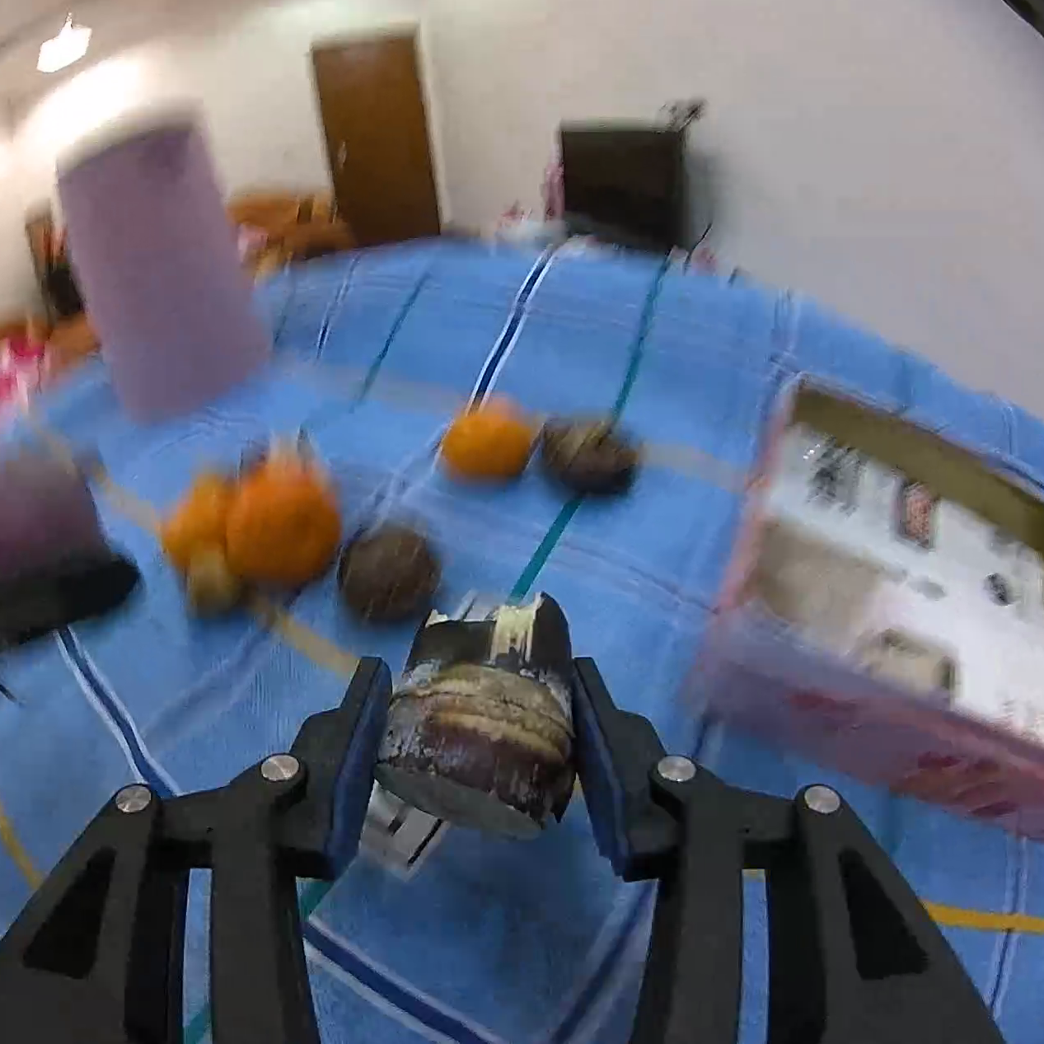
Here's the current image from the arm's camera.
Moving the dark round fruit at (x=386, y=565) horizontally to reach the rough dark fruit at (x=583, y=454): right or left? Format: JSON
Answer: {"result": "right"}
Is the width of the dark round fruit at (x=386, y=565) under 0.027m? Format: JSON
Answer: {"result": false}
